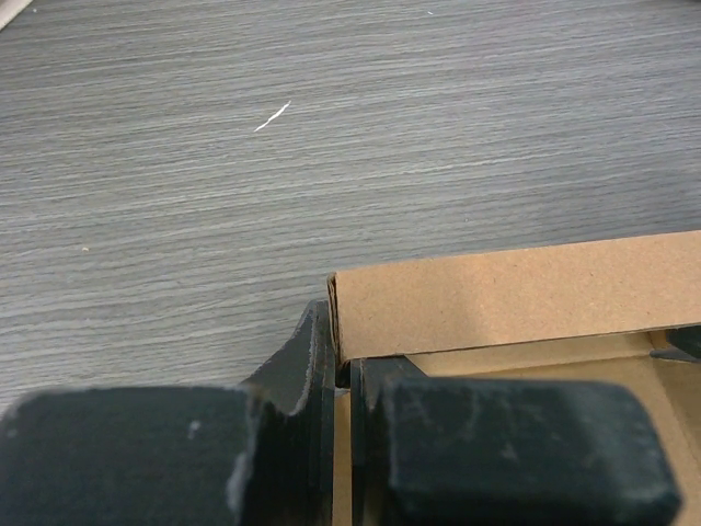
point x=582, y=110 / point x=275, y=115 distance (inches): 6.3
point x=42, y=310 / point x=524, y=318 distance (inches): 8.0
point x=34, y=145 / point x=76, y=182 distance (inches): 1.4
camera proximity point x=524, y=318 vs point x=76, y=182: point x=524, y=318
